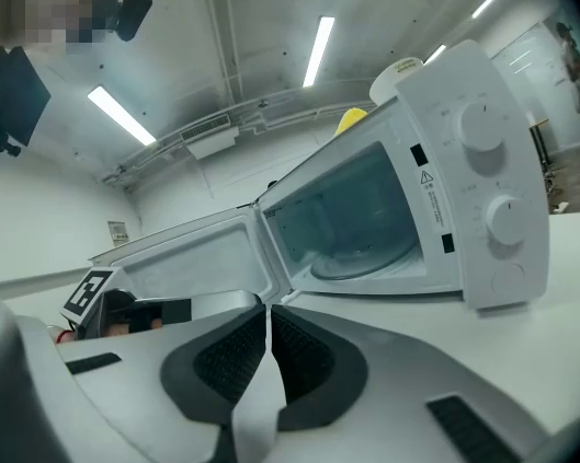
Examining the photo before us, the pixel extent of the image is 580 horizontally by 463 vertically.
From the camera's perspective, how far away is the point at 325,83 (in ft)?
8.223

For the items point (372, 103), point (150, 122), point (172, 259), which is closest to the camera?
point (172, 259)

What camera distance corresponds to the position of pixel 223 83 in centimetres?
191.2

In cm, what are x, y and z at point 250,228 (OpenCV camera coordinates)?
(-8.8, -0.7, 36.1)

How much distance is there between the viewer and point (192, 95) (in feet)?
6.019

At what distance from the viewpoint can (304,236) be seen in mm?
461

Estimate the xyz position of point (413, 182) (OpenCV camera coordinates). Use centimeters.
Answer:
(14.2, -5.4, 16.3)

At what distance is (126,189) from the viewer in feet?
8.313

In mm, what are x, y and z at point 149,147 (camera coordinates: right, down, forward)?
(-2415, -1499, 2074)

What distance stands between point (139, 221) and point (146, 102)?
2.482m

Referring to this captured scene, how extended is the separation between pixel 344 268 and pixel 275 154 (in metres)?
3.285

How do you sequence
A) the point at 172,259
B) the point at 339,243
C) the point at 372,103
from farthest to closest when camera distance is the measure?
the point at 372,103 > the point at 339,243 > the point at 172,259

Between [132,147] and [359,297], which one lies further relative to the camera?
[132,147]

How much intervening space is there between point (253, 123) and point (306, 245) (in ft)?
10.163

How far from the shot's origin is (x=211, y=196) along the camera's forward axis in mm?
2973

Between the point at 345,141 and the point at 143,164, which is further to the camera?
the point at 143,164

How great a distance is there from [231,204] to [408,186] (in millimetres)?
3179

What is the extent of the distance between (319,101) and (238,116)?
1.734 m

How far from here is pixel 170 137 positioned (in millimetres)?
2188

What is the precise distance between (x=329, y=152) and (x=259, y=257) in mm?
256

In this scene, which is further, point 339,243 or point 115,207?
point 115,207

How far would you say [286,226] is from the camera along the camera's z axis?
42.3 cm

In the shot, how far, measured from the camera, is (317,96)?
279.5 cm
